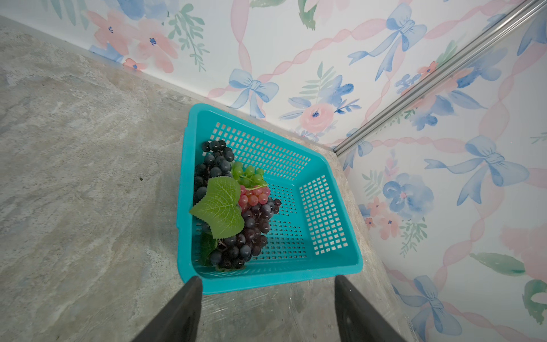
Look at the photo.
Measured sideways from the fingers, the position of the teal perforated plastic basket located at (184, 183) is 10 centimeters left.
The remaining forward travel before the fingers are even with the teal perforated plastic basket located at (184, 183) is 14 centimeters.
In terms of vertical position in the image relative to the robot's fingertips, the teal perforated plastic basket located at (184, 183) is further up.
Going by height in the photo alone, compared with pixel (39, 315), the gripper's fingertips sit higher.
